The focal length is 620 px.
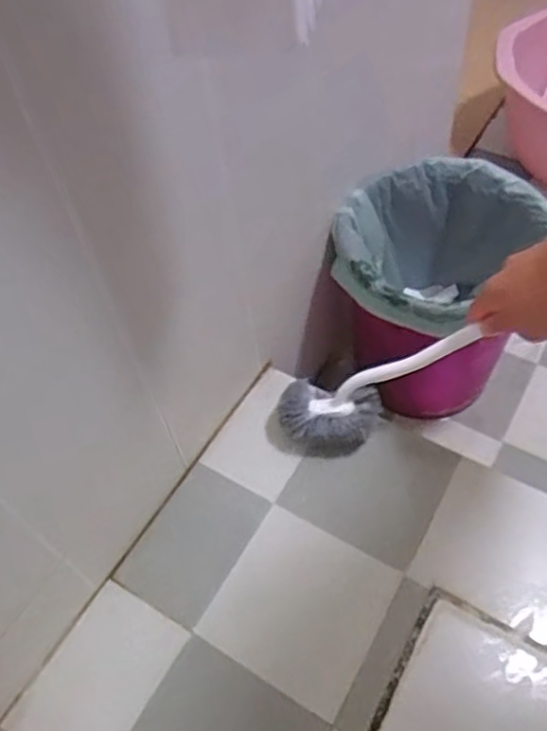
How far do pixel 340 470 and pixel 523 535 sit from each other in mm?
197

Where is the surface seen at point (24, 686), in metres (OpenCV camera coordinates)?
(-0.229, 0.294, 0.575)

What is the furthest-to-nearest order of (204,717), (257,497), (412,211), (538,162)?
(538,162), (412,211), (257,497), (204,717)

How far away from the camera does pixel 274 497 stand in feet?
2.206

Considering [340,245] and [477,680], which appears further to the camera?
[340,245]

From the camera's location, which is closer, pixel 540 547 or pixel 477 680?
pixel 477 680

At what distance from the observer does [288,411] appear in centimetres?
68.2

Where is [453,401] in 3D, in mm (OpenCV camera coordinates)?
(258, 52, 883)

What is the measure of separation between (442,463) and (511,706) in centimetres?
23.4

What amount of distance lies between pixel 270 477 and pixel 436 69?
0.690 meters

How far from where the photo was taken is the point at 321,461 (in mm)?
688

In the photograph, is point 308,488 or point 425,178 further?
point 425,178

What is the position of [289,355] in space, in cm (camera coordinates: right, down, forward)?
(2.0, -1.3, 79.1)

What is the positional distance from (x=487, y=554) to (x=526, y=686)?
0.119 m

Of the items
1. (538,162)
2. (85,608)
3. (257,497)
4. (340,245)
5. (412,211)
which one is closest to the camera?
(85,608)

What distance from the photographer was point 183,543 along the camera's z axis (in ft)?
2.142

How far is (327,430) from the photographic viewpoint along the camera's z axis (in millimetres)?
668

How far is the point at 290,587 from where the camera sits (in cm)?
61.6

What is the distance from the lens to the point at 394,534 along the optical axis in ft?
2.096

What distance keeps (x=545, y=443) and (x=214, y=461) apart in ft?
1.621

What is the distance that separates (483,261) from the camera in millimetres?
858

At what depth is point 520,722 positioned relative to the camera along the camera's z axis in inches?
20.99

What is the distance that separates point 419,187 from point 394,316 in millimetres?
218
